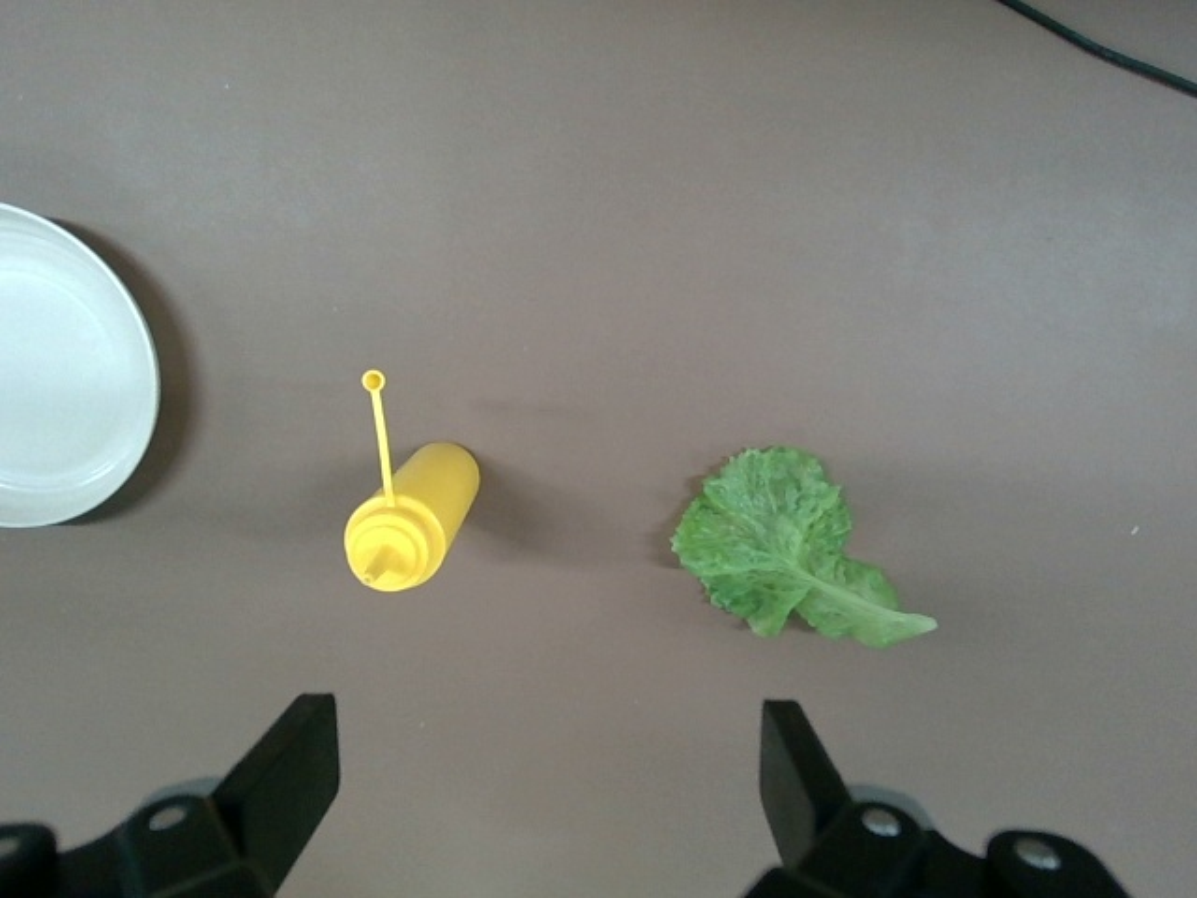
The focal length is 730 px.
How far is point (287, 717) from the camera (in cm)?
13.7
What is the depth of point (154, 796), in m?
0.525
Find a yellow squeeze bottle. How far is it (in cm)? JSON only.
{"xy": [401, 532], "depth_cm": 32.6}
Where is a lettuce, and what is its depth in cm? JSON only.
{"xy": [762, 534], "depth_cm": 46.3}
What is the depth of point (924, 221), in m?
0.442
